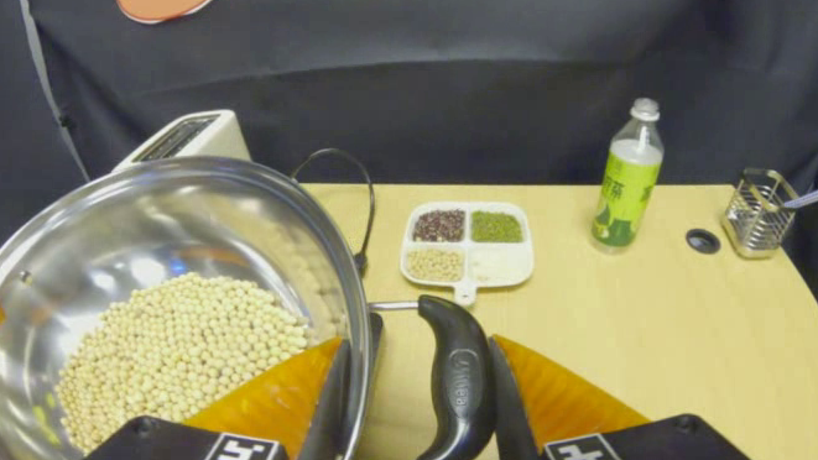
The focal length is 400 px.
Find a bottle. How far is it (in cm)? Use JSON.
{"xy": [636, 150], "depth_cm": 37.9}
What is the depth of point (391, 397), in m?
0.316
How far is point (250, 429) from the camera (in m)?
0.078
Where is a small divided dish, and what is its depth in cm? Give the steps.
Position in the image: (493, 264)
Edge pixels: (400, 254), (532, 254)
Span in the image = 532 − 400 = 132 px
Actual span ≈ 16.1 cm
Distance = focal length × actual span ÷ span in the image = 400 × 16.1 ÷ 132 = 48.8 cm
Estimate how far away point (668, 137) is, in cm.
63.8
